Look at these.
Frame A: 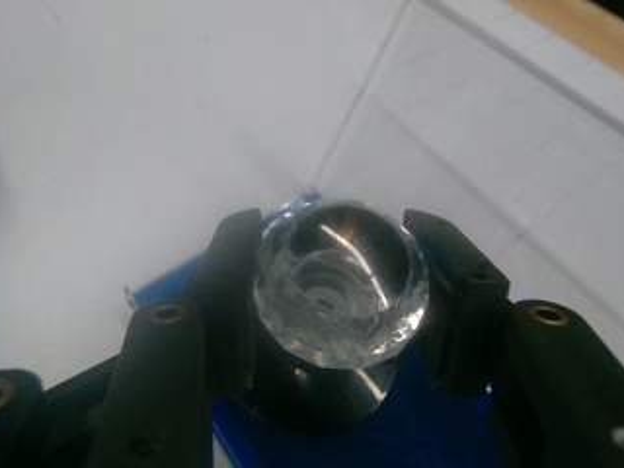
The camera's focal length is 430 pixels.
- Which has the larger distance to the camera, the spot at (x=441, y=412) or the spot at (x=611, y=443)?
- the spot at (x=441, y=412)
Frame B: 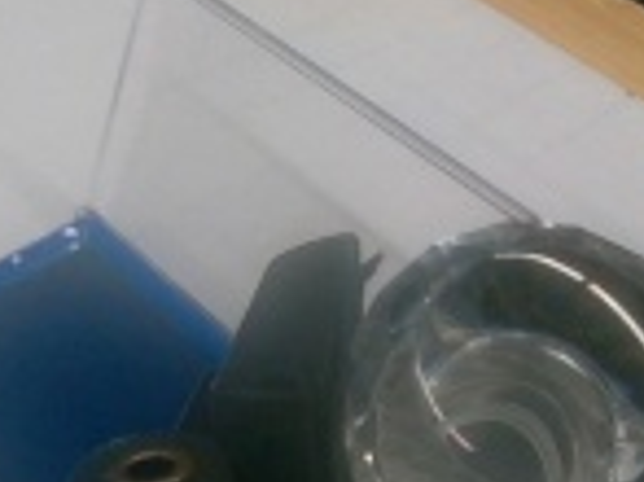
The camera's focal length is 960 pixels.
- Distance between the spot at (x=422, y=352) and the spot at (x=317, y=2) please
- 0.370 m
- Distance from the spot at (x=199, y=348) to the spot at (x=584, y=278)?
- 0.202 m
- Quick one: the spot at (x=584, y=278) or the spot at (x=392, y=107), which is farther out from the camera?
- the spot at (x=392, y=107)
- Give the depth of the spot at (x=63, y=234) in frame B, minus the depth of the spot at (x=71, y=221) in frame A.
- 0.125 m
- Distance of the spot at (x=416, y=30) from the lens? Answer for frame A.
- 0.279 m
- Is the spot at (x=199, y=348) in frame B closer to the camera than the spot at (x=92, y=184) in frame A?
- no
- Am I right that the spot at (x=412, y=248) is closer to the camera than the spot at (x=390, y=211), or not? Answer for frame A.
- yes
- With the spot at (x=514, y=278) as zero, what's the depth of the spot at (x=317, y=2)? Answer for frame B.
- 0.350 m
